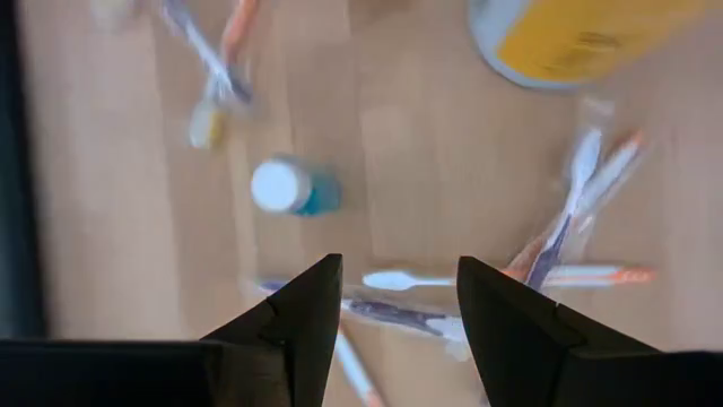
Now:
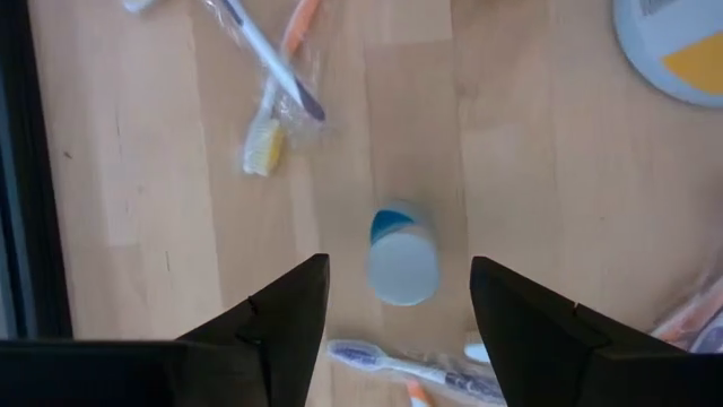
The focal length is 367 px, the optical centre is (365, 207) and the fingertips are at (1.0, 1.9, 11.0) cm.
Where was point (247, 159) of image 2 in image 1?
[193, 136]
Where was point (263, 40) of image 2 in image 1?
[206, 44]
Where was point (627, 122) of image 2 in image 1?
[482, 101]
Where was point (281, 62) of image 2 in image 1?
[220, 60]
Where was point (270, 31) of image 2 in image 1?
[213, 37]
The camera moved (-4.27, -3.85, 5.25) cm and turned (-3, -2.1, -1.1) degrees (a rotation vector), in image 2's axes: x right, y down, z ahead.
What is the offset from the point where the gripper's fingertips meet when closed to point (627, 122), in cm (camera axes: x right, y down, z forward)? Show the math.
Match in image 1: (482, 101)
Lens distortion: small
Without the rotation = (482, 101) rotated by (3, 2.1, 1.1) degrees = (501, 81)
Disparity in x = 501 - 627 = -126 px
Pixels from centre = 501 - 365 = 136 px
Depth = (focal length * move right - pixels from centre * move ahead) / disparity = (367 * (-4.27) - 136 * 5.25) / (-126) = (-1567.09 - 714) / (-126) = -2281.09 / (-126) = 18.1 cm
Right of the camera ~ 13.1 cm
Down from the camera ~ -4.2 cm
From the fingertips = (right, down, depth) - fingertips = (13.1, -4.2, 18.1) - (1.0, 1.9, 11.0) = (12.1, -6.1, 7.1) cm
If I closed now, would that point be between the fingertips? no
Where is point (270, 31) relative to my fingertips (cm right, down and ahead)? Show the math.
Match in image 1: (213, 37)
Lens distortion: small
Without the rotation = (213, 37) rotated by (3, 2.1, 1.1) degrees = (228, 13)
Disparity in x = 228 - 270 = -42 px
Pixels from centre = 228 - 365 = -137 px
Depth = (focal length * move right - pixels from centre * move ahead) / disparity = (367 * (-4.27) - (-137) * 5.25) / (-42) = (-1567.09 - (-719.25)) / (-42) = -847.84 / (-42) = 20.2 cm
Right of the camera = (x - centre x) * depth / focal length = (270 - 365) * 20.2 / 367 = -5.2 cm
Down from the camera = (y - centre y) * depth / focal length = (31 - 207) * 20.2 / 367 = -9.7 cm
From the fingertips = (right, down, depth) - fingertips = (-5.2, -9.7, 20.2) - (1.0, 1.9, 11.0) = (-6.2, -11.6, 9.2) cm
If I closed now, would that point be between the fingertips? no
